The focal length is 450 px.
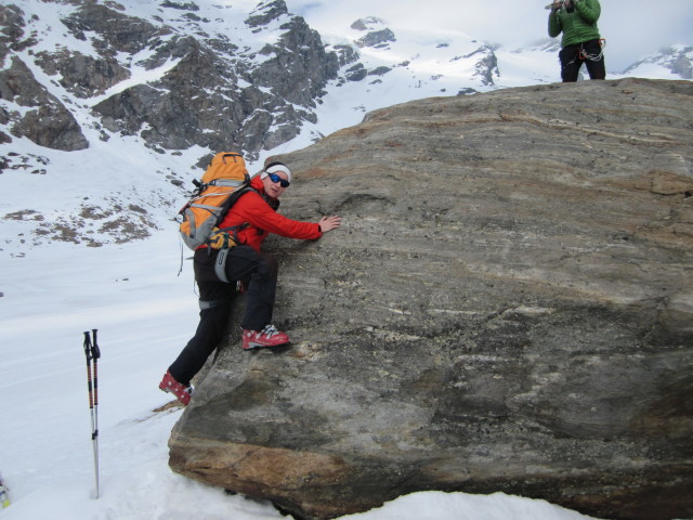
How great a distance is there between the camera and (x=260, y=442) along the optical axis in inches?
243

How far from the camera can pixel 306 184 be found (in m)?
8.30

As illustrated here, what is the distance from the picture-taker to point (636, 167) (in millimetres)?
6984

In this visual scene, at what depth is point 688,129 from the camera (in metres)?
7.45

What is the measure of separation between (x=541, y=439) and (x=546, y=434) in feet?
0.26

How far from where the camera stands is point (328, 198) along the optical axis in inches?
307

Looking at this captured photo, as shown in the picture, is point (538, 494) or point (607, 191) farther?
point (607, 191)

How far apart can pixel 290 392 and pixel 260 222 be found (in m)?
2.47

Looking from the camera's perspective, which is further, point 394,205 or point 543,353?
point 394,205

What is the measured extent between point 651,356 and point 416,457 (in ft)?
10.4

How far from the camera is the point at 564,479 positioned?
224 inches

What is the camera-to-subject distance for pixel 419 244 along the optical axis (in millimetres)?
6938

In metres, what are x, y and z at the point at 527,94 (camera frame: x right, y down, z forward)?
(3.55, -3.23, 8.77)

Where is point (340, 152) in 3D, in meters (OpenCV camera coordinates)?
(-0.12, -2.09, 8.68)

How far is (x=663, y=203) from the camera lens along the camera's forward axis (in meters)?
6.61

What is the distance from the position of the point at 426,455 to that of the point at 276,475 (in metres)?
2.03

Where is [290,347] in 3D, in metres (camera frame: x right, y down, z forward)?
(-0.80, 1.26, 6.46)

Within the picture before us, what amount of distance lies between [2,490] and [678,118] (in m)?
12.6

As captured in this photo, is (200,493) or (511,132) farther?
(511,132)

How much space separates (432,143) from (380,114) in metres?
1.92

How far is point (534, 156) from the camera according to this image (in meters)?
7.39
